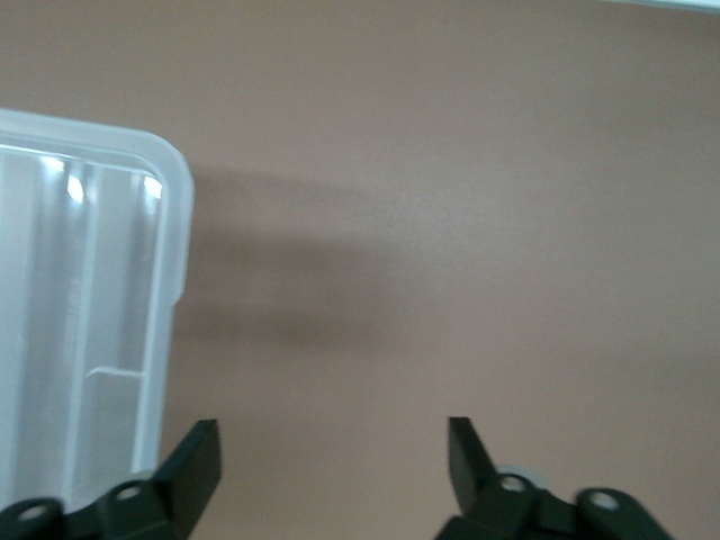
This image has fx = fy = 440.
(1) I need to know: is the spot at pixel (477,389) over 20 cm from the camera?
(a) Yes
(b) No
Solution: a
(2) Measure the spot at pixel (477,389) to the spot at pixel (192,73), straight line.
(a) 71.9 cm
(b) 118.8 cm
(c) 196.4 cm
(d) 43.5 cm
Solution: d
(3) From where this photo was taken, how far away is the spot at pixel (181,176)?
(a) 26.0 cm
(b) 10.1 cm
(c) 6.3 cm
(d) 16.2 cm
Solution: a
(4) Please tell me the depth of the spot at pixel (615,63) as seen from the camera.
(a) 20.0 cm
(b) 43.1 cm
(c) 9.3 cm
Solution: b
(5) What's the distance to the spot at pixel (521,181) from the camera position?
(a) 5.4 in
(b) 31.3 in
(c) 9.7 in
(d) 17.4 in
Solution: d
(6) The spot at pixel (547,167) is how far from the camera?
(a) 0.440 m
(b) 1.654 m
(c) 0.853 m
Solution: a
